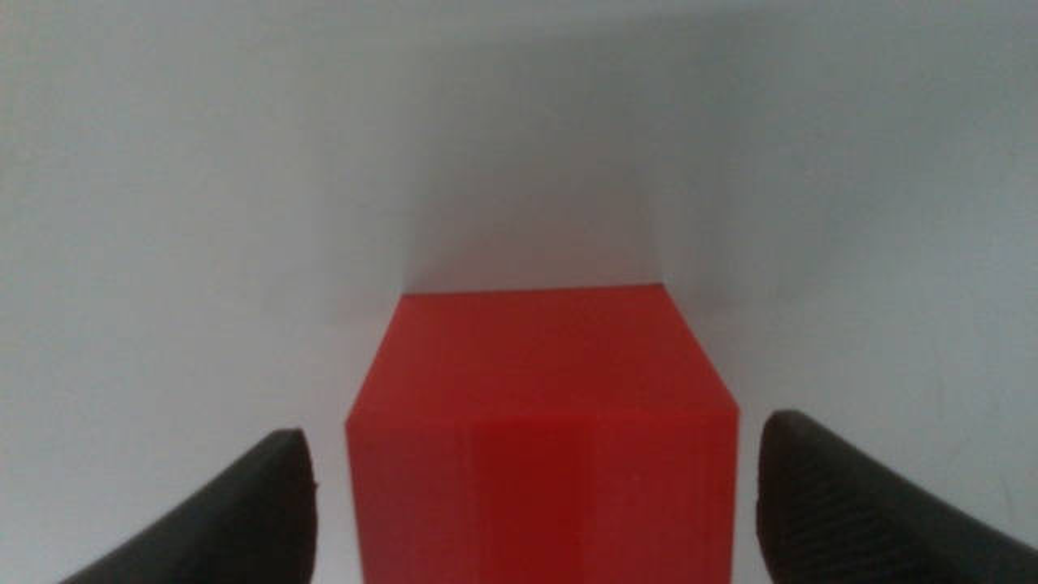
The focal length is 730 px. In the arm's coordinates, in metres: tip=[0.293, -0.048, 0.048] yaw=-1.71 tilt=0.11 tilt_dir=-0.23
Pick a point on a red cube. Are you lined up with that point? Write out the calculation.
Red cube: pixel (542, 424)
Going straight down, the gripper lands at: (550, 472)
Offset right in the image ≈ -0.002 m
Offset up in the image ≈ 0.020 m
Image right, in the arm's axes = (cos(yaw), sin(yaw)) = (cos(-1.71), sin(-1.71)) = (-0.139, -0.990)
Image up, in the arm's axes = (-sin(yaw), cos(yaw)) = (0.990, -0.139)
Move = offset right · image right + offset up · image up = -0.002 · (-0.139, -0.990) + 0.020 · (0.990, -0.139) = (0.020, -0.001) m
Target = tip + move = (0.293, -0.048) + (0.020, -0.001) = (0.313, -0.049) m
Length of the move = √(0.020² + (-0.001)²) = 0.02002 m
Lined up (within 0.02 m)? 0.02002 ≥ 0.02, so no
